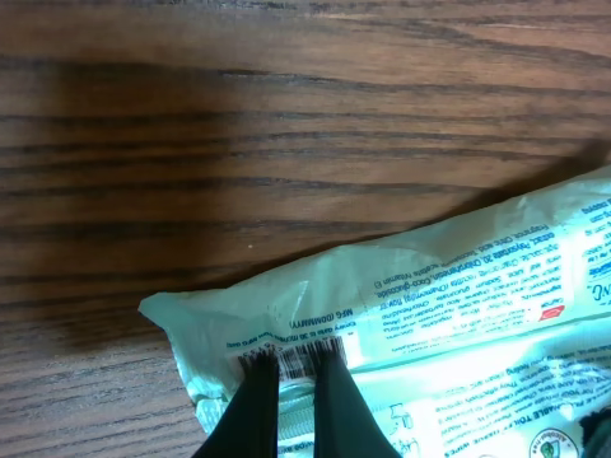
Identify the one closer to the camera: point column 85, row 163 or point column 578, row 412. point column 85, row 163
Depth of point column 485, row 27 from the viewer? 9.6 centimetres
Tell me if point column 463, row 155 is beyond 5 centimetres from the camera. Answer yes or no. yes
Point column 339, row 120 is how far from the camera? 9.1 centimetres
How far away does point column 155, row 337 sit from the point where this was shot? 9.4 centimetres
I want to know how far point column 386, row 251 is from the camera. 10.0 centimetres
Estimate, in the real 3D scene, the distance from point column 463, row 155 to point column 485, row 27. 3.0 centimetres
